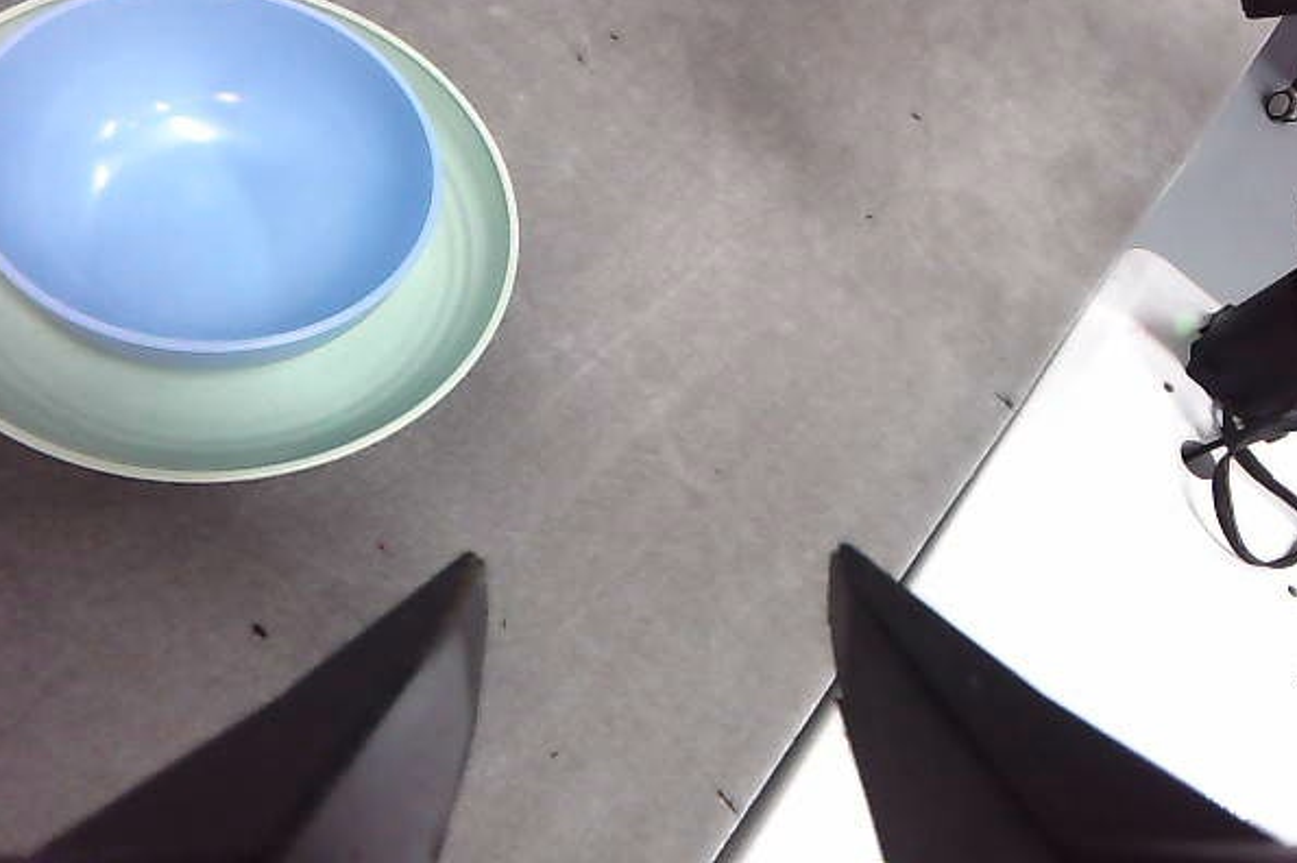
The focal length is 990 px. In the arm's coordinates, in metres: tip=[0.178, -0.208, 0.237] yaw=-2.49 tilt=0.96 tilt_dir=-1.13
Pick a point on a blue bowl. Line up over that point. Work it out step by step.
Blue bowl: at (190, 168)
Going straight down, the gripper lands at: (455, 814)
Offset right in the image ≈ -0.114 m
Offset up in the image ≈ 0.187 m
Image right, in the arm's axes = (cos(yaw), sin(yaw)) = (cos(-2.49), sin(-2.49)) = (-0.795, -0.606)
Image up, in the arm's axes = (-sin(yaw), cos(yaw)) = (0.606, -0.795)
Move = offset right * image right + offset up * image up = -0.114 * (-0.795, -0.606) + 0.187 * (0.606, -0.795) = (0.204, -0.080) m
Goal = tip + move = (0.178, -0.208) + (0.204, -0.080) = (0.382, -0.288) m
Distance to move = sqrt(0.204^2 + (-0.080)^2) = 0.219 m
Lined up already (within 0.02 m)? 0.219 >= 0.02, so no
